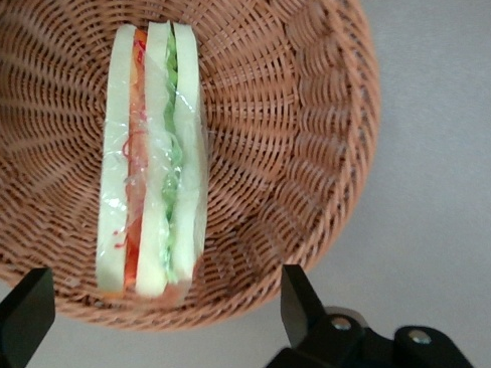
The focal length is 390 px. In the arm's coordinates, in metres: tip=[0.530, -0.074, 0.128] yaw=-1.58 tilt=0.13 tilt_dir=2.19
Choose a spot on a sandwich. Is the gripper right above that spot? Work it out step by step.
Sandwich: at (151, 180)
Where the gripper would land: (197, 244)
Gap right in the picture ≈ -0.021 m
Gap up in the picture ≈ 0.031 m
Picture right, in the arm's axes = (cos(yaw), sin(yaw)) = (cos(-1.58), sin(-1.58)) = (-0.009, -1.000)
Picture up, in the arm's axes = (-sin(yaw), cos(yaw)) = (1.000, -0.009)
Move = gap right * picture right + gap up * picture up = -0.021 * (-0.009, -1.000) + 0.031 * (1.000, -0.009) = (0.031, 0.021) m
Target = tip + move = (0.530, -0.074) + (0.031, 0.021) = (0.561, -0.053) m
Distance to move = sqrt(0.031^2 + 0.021^2) = 0.037 m
Lined up (within 0.02 m)? 0.037 >= 0.02, so no
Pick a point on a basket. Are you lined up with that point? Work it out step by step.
Basket: at (6, 29)
Where the gripper would land: (197, 244)
Gap right in the picture ≈ -0.142 m
Gap up in the picture ≈ 0.104 m
Picture right, in the arm's axes = (cos(yaw), sin(yaw)) = (cos(-1.58), sin(-1.58)) = (-0.009, -1.000)
Picture up, in the arm's axes = (-sin(yaw), cos(yaw)) = (1.000, -0.009)
Move = gap right * picture right + gap up * picture up = -0.142 * (-0.009, -1.000) + 0.104 * (1.000, -0.009) = (0.105, 0.141) m
Target = tip + move = (0.530, -0.074) + (0.105, 0.141) = (0.635, 0.067) m
Distance to move = sqrt(0.105^2 + 0.141^2) = 0.176 m
Lined up (within 0.02 m)? 0.176 >= 0.02, so no
